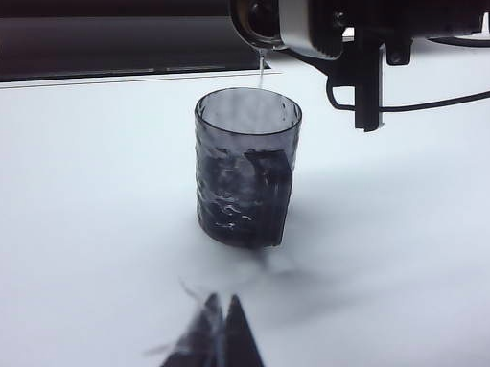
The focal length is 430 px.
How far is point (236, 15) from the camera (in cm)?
27.7
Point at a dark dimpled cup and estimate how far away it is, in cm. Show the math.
Pixel: (248, 126)
Edges: (229, 245), (251, 88)
Apparent span = √((251 − 229)² + (245 − 88)²) = 159 px
True span ≈ 12.1 cm
Depth = focal length × true span / apparent span = 430 × 12.1 / 159 = 32.7 cm
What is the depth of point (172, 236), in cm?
32.9
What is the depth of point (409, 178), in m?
0.42
